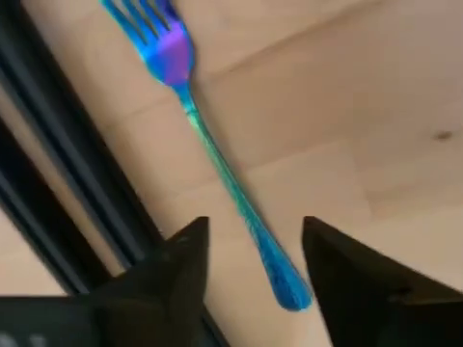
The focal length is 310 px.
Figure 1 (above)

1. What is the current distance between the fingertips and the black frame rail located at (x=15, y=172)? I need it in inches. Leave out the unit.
5.6
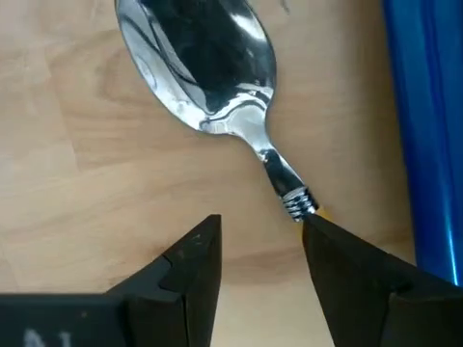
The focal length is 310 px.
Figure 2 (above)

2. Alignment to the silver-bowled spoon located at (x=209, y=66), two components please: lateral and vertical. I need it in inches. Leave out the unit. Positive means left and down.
(+0.7, -2.1)
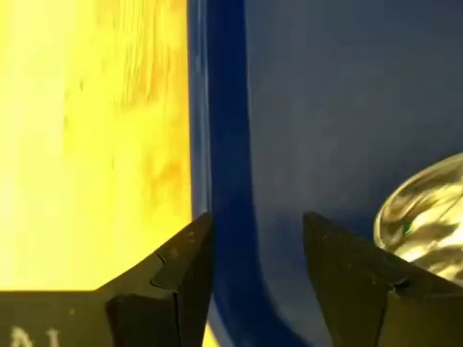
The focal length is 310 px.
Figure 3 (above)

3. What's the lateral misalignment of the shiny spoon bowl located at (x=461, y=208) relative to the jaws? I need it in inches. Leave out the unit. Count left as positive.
-2.6
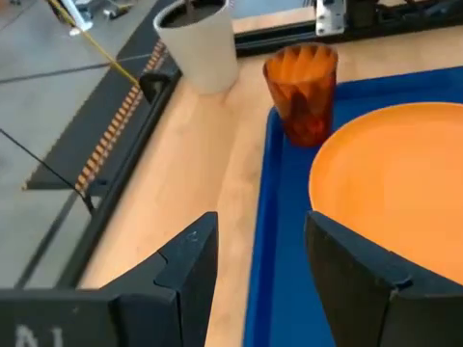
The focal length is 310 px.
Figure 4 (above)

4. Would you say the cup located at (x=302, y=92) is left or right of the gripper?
right
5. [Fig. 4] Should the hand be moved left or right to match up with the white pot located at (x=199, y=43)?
left
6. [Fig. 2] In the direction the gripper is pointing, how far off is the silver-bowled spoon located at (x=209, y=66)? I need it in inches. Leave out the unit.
0.7
